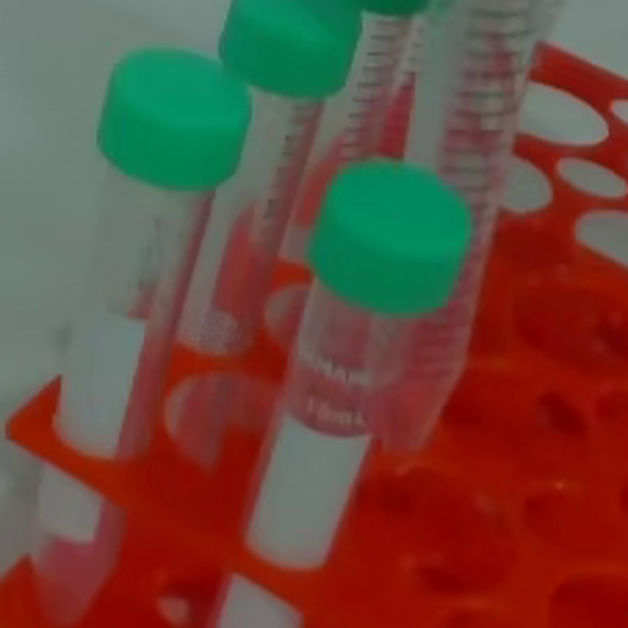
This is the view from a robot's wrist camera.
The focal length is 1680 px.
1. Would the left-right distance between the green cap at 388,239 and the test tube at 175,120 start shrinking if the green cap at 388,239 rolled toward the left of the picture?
yes
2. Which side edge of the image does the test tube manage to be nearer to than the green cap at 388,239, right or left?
left
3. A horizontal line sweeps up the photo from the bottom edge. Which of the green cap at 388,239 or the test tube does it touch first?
the green cap
